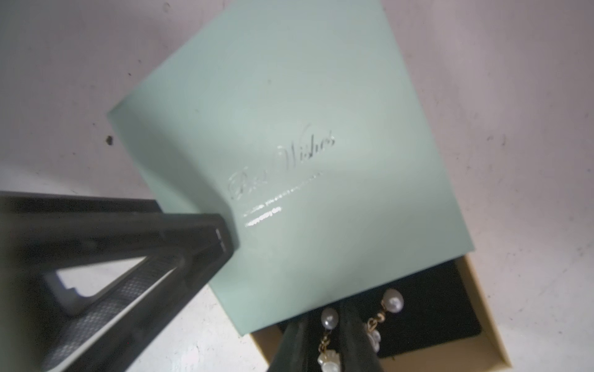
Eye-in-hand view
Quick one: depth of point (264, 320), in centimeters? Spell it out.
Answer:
Eight centimetres
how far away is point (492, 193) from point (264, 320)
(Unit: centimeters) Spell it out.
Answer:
Eleven centimetres
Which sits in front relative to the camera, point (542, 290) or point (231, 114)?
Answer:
Point (231, 114)
